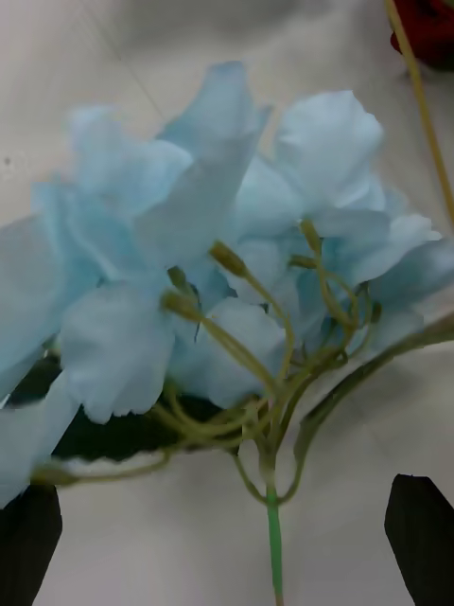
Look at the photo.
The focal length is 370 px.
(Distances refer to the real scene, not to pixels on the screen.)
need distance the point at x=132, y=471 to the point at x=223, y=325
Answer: The distance is about 0.10 m.
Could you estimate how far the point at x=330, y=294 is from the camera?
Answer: It's 0.11 m away.
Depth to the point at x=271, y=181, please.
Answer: The depth is 0.10 m.
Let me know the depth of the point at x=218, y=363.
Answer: It's about 0.10 m away.
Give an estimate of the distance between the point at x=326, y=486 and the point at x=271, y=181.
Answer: Estimated: 0.13 m.
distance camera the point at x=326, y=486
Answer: The depth is 0.16 m.
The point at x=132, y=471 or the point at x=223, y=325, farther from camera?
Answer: The point at x=132, y=471 is farther.
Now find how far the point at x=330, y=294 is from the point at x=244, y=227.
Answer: approx 0.03 m
